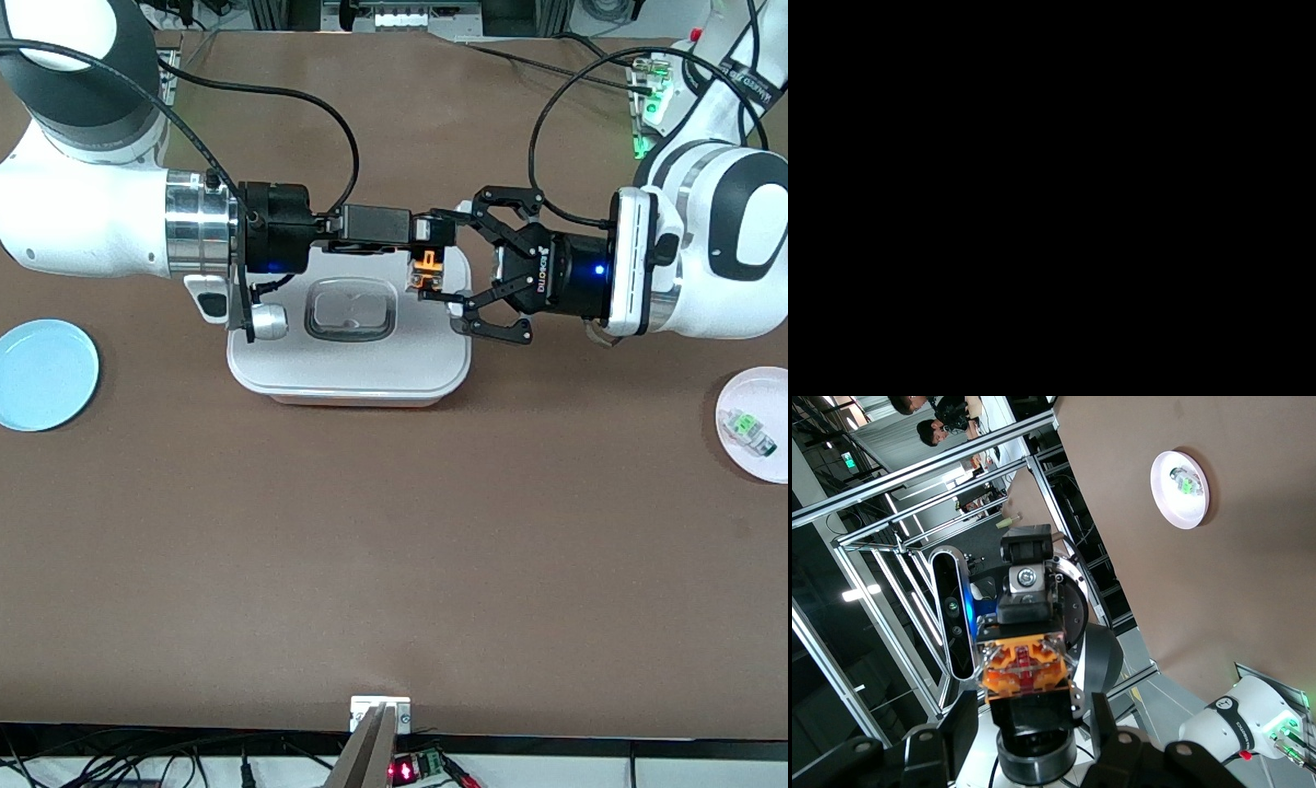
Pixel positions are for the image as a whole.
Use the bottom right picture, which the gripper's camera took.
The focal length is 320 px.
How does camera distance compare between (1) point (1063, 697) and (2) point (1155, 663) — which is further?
(2) point (1155, 663)

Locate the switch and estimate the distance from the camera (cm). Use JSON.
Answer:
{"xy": [1187, 482], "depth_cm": 68.5}

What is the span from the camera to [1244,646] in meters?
0.78

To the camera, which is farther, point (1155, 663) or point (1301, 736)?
point (1155, 663)

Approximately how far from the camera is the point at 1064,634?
0.508 ft

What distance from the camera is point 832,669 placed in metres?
1.26

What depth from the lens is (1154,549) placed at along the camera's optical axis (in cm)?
97.5

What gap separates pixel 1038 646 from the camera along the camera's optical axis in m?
0.15

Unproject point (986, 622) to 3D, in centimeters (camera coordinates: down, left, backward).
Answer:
(1.6, 3.7, -16.7)

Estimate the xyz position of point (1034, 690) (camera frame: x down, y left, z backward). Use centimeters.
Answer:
(4.7, 1.0, -15.2)

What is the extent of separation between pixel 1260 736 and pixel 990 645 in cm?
80.9

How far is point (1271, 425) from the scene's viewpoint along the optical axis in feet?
1.57

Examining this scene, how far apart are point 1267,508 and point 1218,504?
11.1 cm

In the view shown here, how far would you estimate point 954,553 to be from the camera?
0.804 ft

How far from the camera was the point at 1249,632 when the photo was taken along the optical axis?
74.3 centimetres

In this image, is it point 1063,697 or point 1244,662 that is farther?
point 1244,662

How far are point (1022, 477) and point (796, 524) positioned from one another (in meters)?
1.44

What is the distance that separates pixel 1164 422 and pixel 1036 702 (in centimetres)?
72.6
